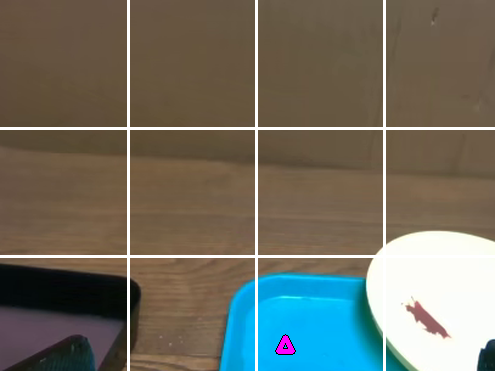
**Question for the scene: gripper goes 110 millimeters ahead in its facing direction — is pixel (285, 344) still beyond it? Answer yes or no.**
Yes.

